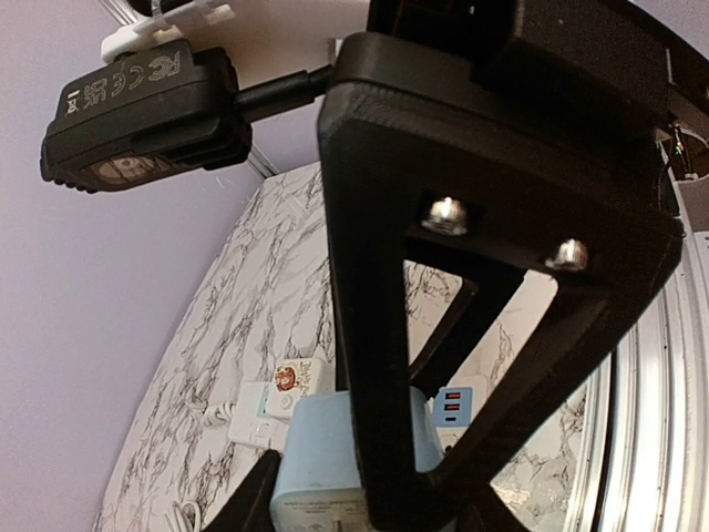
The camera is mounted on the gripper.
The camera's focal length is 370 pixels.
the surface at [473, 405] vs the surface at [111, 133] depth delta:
21.3 cm.
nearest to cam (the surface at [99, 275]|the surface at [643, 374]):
The surface at [643, 374].
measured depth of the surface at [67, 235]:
52.2 cm.
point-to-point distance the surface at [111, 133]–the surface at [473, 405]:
29.0 cm.
